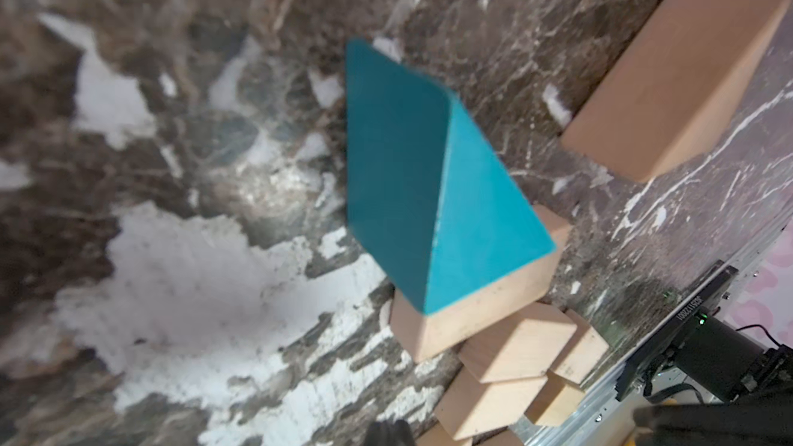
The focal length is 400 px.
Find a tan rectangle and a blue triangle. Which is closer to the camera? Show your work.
Tan rectangle: pixel (513, 351), depth ≈ 15.4 cm
Blue triangle: pixel (441, 216), depth ≈ 6.3 cm
Compare the depths: 6.3 < 15.4
Closer to the camera: blue triangle
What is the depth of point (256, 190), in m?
0.077
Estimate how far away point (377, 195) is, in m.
0.076
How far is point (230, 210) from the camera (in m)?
0.076
